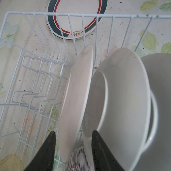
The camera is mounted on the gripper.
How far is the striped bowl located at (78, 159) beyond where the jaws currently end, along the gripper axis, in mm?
43 mm
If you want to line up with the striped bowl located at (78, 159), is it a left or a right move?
right
